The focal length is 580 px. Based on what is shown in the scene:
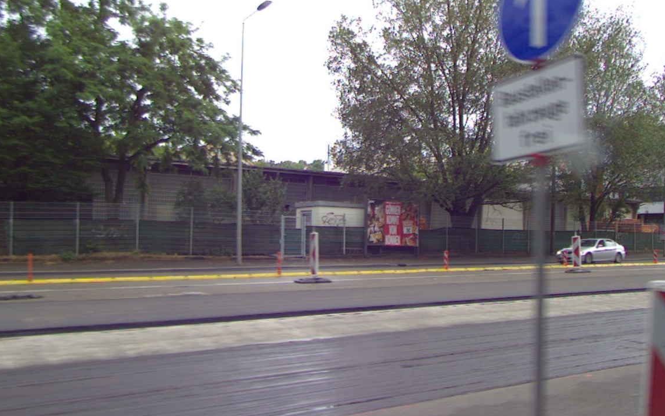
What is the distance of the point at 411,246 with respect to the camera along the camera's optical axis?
3424cm

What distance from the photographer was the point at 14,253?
22.8 meters

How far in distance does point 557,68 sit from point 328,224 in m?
28.5

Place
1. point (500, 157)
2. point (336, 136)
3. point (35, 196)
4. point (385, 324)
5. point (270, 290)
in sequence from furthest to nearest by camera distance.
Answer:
point (336, 136), point (35, 196), point (270, 290), point (385, 324), point (500, 157)

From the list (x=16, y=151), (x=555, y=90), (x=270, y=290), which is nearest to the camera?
(x=555, y=90)

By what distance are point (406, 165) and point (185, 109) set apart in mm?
13591

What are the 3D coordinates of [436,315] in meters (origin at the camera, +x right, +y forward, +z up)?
(1.76, 9.75, -1.75)

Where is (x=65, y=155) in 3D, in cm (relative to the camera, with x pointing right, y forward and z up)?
(-1119, 2383, 211)

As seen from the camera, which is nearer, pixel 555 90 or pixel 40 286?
pixel 555 90

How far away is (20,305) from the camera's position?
8.66 m

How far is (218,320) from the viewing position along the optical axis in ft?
28.2

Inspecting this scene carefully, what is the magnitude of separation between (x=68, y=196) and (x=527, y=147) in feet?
81.8

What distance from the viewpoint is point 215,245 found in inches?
1081

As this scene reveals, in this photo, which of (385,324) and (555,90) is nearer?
(555,90)

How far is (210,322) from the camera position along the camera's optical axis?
8.50m

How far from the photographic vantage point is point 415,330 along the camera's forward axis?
8206mm

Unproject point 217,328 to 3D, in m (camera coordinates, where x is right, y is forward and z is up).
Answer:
(-1.63, 8.04, -1.64)

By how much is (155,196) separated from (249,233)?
37.2ft

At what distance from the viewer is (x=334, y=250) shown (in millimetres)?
31350

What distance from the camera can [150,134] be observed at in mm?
25944

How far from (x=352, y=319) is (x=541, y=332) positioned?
9.18 feet

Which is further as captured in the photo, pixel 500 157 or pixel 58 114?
pixel 58 114

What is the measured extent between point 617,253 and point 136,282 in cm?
2951
